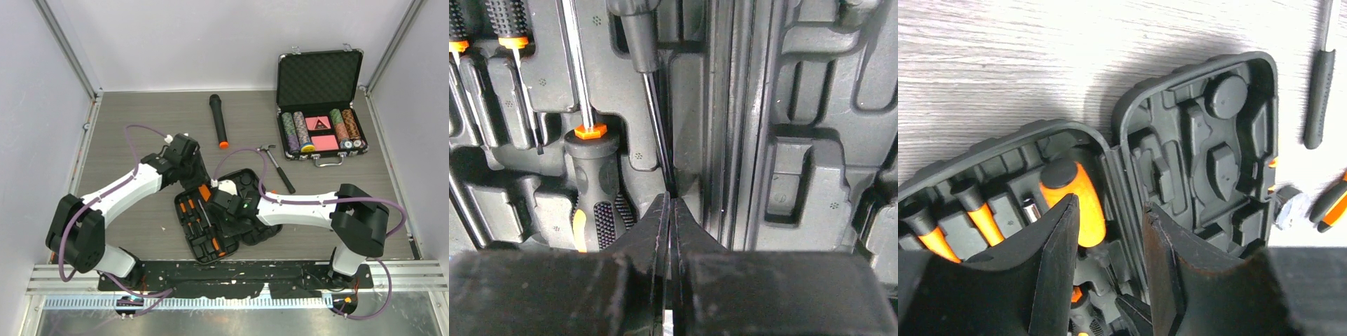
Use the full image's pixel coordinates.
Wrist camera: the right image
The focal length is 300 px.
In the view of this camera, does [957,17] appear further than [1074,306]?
No

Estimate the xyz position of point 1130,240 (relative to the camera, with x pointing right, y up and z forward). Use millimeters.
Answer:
(6, -59, 246)

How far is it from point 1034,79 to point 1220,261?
0.160 meters

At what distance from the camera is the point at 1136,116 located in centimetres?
21.6

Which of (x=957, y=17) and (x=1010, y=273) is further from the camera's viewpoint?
(x=957, y=17)

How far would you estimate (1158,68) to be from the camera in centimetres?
22.6

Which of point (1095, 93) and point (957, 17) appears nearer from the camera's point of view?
point (957, 17)

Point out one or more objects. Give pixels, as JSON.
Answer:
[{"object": "thick orange screwdriver handle", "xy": [1088, 203]}]

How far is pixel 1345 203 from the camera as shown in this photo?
16.88 inches

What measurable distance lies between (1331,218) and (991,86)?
0.470 m

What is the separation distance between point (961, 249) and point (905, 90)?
0.318 ft

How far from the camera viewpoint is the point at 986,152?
0.536 ft

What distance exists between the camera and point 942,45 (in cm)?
16.0

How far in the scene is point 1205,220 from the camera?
311mm

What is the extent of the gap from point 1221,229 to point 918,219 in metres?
0.262

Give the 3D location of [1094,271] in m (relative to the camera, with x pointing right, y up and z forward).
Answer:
(-0.023, -0.085, 0.248)

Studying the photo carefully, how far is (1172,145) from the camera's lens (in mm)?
244

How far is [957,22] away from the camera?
159mm
